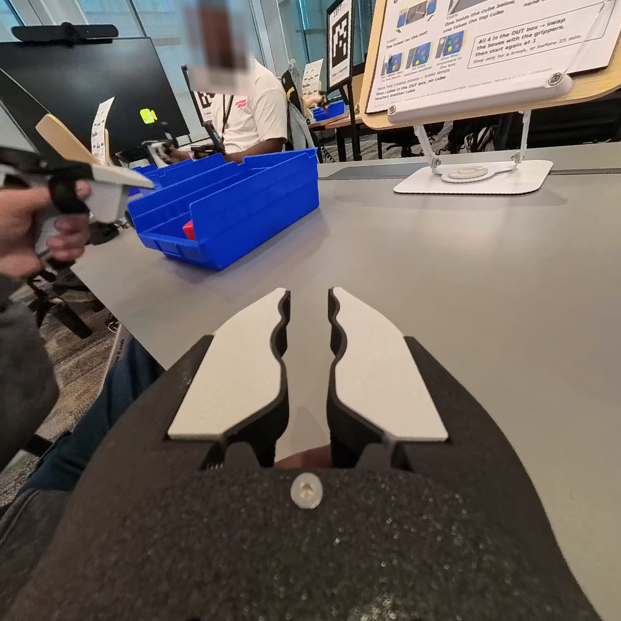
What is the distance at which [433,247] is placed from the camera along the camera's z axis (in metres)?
0.322

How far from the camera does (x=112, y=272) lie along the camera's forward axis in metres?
0.495

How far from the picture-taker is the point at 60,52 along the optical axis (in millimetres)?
2597

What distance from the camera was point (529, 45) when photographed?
306 millimetres

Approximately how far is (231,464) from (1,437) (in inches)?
13.88

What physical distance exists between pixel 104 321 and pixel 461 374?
2.294m

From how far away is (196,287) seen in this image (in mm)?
373

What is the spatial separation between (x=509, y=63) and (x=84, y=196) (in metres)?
0.518

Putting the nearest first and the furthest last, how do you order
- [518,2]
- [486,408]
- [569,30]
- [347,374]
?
[347,374]
[486,408]
[569,30]
[518,2]

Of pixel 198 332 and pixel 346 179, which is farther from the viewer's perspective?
pixel 346 179

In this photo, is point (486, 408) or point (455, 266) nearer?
point (486, 408)

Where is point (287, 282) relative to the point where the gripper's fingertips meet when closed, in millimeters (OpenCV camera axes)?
(-29, -26, 189)

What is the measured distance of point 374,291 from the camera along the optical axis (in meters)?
0.280

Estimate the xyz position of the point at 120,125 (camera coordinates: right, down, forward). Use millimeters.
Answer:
(-2246, -2181, 3080)

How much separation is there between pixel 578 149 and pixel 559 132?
1298 millimetres

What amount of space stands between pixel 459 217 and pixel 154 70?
14.624ft

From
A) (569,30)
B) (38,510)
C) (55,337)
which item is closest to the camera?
(38,510)

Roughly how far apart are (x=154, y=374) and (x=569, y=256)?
510 mm

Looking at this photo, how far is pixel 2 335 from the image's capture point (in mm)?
266

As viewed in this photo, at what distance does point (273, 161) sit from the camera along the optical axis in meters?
0.551

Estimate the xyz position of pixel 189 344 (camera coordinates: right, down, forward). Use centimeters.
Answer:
(-12.8, 3.6, 27.5)

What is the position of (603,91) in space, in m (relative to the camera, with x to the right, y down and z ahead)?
(0.313, -0.235, 0.279)

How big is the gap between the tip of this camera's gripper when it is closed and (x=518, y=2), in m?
0.462

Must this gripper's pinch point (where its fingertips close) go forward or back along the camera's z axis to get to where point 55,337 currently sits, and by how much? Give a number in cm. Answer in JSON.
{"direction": "forward", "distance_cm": 168.0}

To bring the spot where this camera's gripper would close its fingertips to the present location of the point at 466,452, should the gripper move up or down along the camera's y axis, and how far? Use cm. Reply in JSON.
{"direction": "down", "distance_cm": 4.2}

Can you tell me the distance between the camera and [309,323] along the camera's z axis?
0.262 meters

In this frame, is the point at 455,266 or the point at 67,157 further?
the point at 67,157
